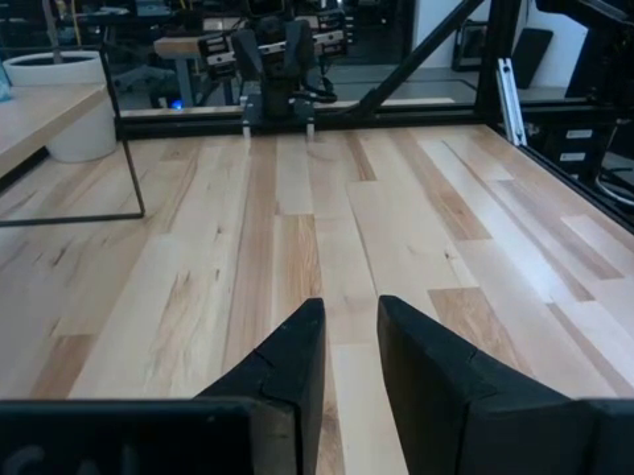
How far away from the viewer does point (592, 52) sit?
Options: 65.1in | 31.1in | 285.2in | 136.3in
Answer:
31.1in
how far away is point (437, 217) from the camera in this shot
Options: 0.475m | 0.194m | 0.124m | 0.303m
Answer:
0.475m
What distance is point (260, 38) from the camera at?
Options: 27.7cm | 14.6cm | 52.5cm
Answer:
52.5cm
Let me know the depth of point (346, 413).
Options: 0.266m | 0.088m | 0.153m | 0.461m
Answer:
0.266m
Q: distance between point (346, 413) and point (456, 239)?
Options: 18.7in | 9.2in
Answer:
9.2in
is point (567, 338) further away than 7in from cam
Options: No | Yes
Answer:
Yes
